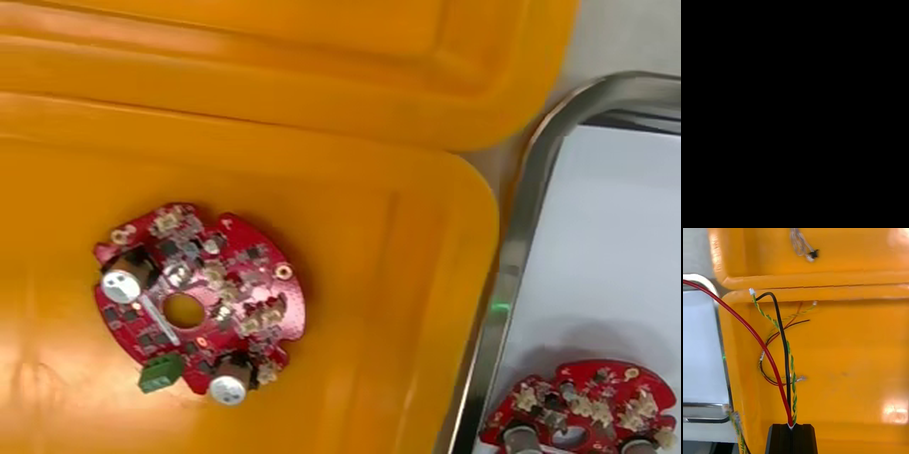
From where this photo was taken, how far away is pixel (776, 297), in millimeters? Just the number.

227

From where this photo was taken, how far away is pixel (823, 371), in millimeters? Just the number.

319

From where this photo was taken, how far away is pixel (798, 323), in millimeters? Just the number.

299

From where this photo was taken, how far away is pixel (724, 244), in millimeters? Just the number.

219

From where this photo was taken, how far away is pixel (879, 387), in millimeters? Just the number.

321

